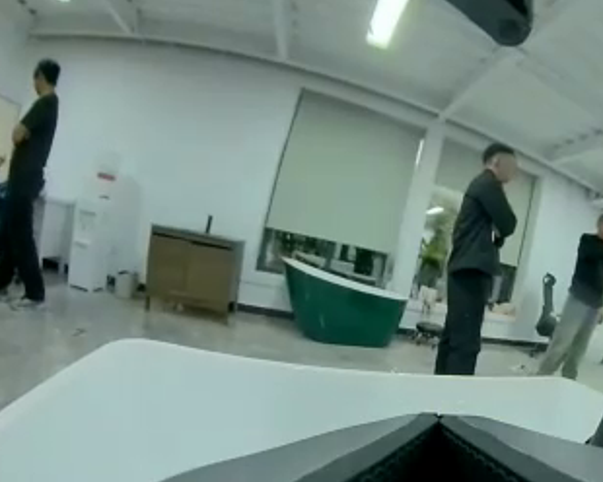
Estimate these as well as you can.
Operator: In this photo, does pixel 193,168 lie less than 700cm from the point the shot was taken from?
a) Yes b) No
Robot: a
